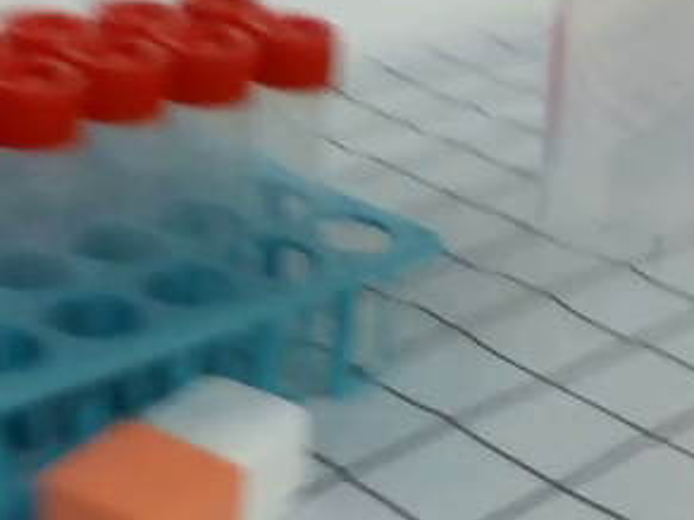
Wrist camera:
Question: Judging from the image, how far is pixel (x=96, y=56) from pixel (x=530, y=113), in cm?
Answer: Around 39.9 cm

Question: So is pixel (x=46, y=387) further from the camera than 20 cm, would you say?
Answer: Yep

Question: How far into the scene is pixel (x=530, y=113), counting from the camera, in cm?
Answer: Around 76.0 cm

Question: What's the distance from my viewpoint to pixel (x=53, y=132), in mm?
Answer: Around 369 mm

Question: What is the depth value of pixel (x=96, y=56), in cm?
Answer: Around 39.5 cm

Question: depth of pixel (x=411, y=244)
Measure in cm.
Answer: Around 45.4 cm

